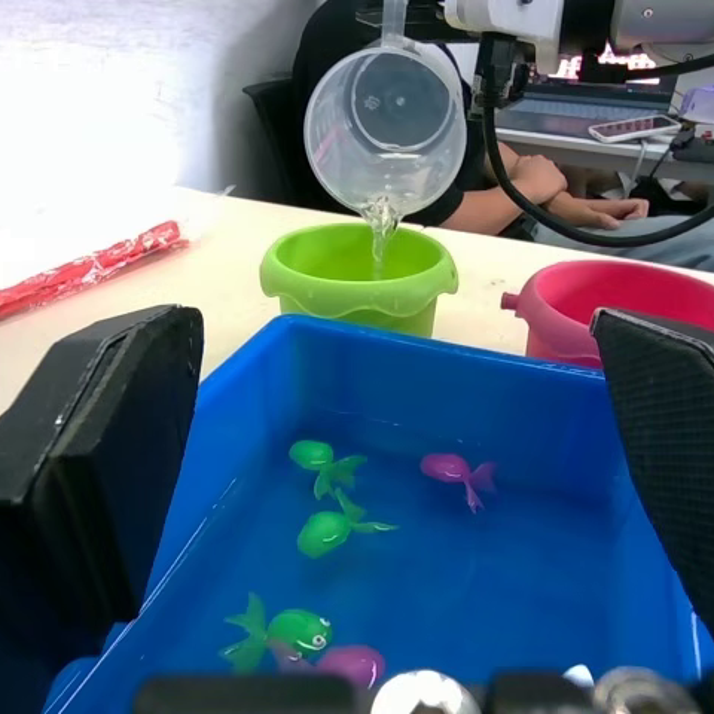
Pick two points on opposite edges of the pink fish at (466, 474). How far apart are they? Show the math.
Actual size ≈ 3.1 cm
Edge pixels: (440, 454), (488, 491)
Size in the image = √((488 − 440)² + (491 − 454)²) = 61 px
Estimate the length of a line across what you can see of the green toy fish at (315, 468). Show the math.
Actual size ≈ 3.2 cm
Edge pixels: (295, 461), (352, 482)
Size in the image = √((352 − 295)² + (482 − 461)²) = 61 px
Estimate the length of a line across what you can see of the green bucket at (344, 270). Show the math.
Actual size ≈ 12.0 cm
Edge pixels: (264, 257), (456, 289)
Size in the image = √((456 − 264)² + (289 − 257)²) = 195 px
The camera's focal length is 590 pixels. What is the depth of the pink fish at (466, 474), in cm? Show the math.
Depth = focal length × actual size ÷ size in the image = 590 × 3.1 ÷ 61 = 30.0 cm
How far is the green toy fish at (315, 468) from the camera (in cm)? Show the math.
Depth = focal length × actual size ÷ size in the image = 590 × 3.2 ÷ 61 = 31.0 cm
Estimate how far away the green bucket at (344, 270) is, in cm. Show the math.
Depth = focal length × actual size ÷ size in the image = 590 × 12.0 ÷ 195 = 36.3 cm
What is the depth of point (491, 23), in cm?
28.4
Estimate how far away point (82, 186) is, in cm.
75.2
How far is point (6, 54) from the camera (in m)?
0.642
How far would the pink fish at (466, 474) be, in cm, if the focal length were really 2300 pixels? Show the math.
Depth = focal length × actual size ÷ size in the image = 2300 × 3.1 ÷ 61 = 116.9 cm
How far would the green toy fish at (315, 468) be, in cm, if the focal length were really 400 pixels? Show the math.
Depth = focal length × actual size ÷ size in the image = 400 × 3.2 ÷ 61 = 21.0 cm
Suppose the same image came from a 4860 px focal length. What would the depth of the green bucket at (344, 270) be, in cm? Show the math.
Depth = focal length × actual size ÷ size in the image = 4860 × 12.0 ÷ 195 = 299.1 cm
